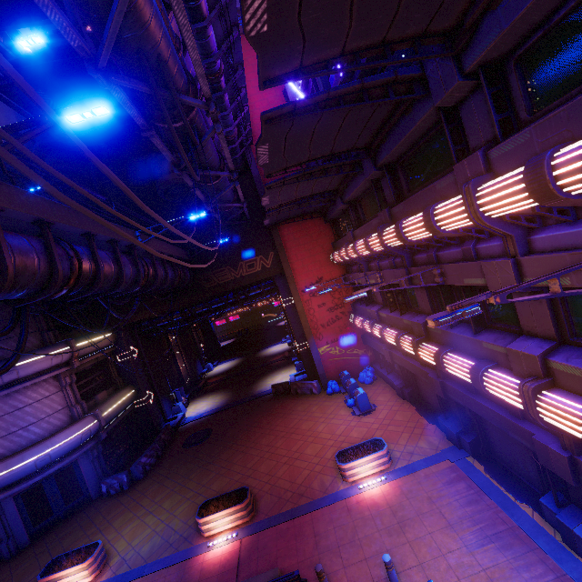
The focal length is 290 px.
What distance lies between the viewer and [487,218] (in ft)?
20.3

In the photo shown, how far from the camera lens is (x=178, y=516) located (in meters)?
13.3

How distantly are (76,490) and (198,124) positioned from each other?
810 inches

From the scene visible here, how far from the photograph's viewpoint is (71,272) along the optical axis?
8.56 m

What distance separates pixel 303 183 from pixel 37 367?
16826 mm

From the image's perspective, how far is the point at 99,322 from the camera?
72.2 ft

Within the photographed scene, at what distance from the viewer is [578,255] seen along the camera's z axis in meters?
5.09

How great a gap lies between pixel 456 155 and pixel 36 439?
22676 millimetres

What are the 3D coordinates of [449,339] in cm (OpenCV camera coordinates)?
(549, 168, 1006)

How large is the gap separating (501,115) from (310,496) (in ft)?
45.6

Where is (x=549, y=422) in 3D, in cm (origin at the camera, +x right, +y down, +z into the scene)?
(560, 284, 630)

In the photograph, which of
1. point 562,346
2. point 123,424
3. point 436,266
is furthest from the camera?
point 123,424

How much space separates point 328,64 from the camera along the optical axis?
5695 millimetres

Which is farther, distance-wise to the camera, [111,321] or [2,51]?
[111,321]

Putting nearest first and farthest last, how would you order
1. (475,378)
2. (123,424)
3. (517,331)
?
(517,331) → (475,378) → (123,424)

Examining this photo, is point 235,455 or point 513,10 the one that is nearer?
point 513,10

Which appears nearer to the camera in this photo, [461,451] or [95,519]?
[461,451]

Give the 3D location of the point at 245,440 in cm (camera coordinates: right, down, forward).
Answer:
(-286, 931, 1811)

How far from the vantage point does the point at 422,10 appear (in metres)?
5.18

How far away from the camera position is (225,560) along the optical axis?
10344mm

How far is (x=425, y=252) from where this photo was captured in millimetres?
10500

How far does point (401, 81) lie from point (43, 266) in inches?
402

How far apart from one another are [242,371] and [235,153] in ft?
76.7
